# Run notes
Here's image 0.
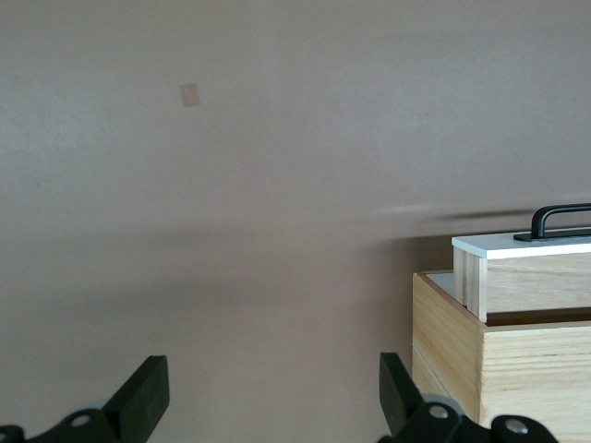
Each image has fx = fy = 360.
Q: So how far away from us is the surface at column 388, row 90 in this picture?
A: About 0.50 m.
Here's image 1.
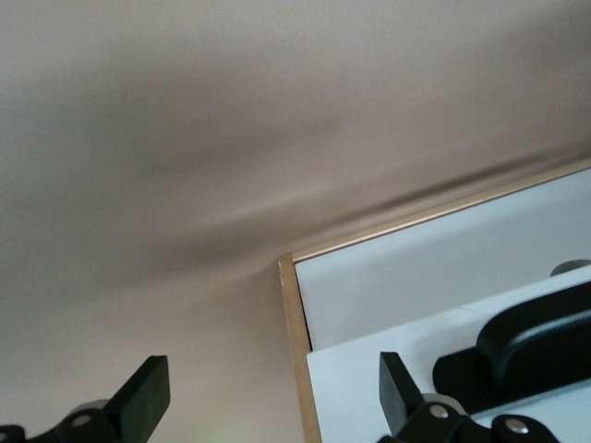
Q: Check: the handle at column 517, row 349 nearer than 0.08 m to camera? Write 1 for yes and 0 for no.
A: 0
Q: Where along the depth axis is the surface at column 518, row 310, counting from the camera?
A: About 0.17 m.
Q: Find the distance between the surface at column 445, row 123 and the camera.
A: About 0.26 m.
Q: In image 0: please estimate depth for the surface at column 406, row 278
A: About 0.55 m.
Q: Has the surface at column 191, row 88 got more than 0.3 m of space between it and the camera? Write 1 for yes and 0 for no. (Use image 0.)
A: 1
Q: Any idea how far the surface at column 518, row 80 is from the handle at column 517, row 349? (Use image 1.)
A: About 0.19 m.
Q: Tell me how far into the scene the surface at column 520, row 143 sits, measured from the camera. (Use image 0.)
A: About 0.52 m.
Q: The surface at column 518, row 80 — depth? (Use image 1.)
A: About 0.25 m.
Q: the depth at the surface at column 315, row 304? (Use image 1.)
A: About 0.24 m.
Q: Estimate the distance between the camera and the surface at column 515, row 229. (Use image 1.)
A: About 0.25 m.
